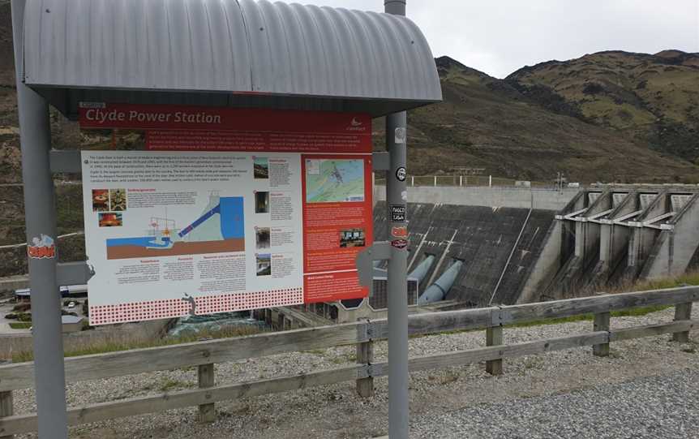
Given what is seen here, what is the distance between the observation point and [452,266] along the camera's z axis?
114 ft

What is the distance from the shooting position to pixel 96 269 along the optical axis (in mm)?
3388

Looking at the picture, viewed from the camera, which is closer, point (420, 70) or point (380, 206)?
point (420, 70)

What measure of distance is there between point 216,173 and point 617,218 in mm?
26662

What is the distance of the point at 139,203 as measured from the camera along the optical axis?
345cm

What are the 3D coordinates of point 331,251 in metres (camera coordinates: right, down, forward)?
(-0.15, 0.27, 4.09)

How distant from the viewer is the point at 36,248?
3170 millimetres

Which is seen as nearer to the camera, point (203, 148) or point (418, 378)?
point (203, 148)

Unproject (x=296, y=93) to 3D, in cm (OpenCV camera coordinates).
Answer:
(-36, -85, 332)

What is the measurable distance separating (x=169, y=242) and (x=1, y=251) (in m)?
59.2

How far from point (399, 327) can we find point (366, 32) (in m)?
2.37

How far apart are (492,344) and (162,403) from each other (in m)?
3.85

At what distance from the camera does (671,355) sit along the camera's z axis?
6830mm

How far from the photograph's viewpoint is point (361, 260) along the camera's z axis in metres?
4.15

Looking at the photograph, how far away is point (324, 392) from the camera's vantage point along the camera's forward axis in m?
5.63

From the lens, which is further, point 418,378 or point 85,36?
point 418,378

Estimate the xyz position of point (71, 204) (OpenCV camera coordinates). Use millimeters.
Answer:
(-33707, -1771, 59254)

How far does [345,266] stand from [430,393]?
7.87 ft

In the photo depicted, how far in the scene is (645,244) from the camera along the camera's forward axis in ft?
79.0

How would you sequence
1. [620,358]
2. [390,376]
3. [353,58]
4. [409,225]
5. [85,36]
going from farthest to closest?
1. [409,225]
2. [620,358]
3. [390,376]
4. [353,58]
5. [85,36]

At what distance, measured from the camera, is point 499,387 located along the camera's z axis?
5.79m

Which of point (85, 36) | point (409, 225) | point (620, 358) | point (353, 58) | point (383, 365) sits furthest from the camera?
point (409, 225)

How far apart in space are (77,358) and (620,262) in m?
27.0
